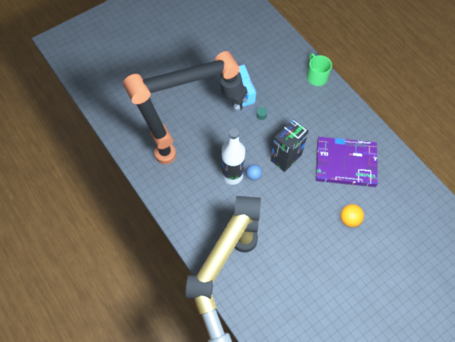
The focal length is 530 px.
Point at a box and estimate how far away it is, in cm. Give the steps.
Pixel: (347, 162)
Endpoints: (316, 158), (377, 164)
Size in the image = √((377 - 316)² + (164 - 158)²) = 61 px
True size ≈ 21.4 cm
Distance = focal length · true size / size in the image = 530 · 21.4 / 61 = 185.9 cm
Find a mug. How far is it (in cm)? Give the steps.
Pixel: (318, 70)
Endpoints: (317, 84), (321, 55)
Size in the image = √((321 - 317)² + (84 - 55)²) = 29 px
True size ≈ 11.2 cm
Distance = focal length · true size / size in the image = 530 · 11.2 / 29 = 204.7 cm
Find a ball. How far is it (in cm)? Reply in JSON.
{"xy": [254, 172], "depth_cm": 183.8}
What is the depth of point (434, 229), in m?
1.809
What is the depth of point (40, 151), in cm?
268.0
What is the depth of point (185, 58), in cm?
211.5
